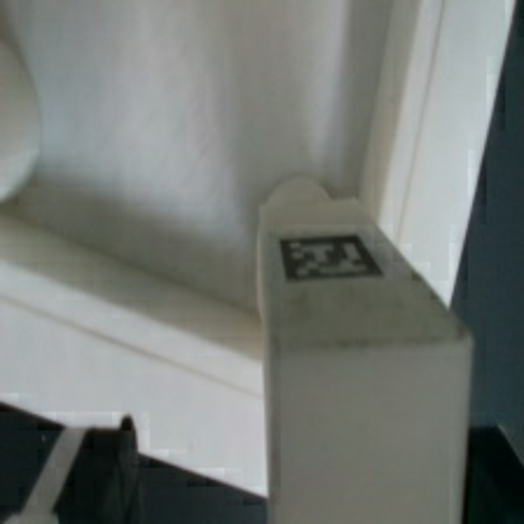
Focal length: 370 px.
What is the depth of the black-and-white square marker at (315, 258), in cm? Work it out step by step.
Physical size ≈ 1.9 cm
Endpoints: (284, 260), (371, 255)
Size in pixels = sqrt((371 - 284)^2 + (260 - 255)^2) = 87 px
Depth = focal length * physical size / size in pixels = 370 * 1.9 / 87 = 8.1 cm
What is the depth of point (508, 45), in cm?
13.8
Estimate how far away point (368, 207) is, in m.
0.13
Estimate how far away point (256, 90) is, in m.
0.14
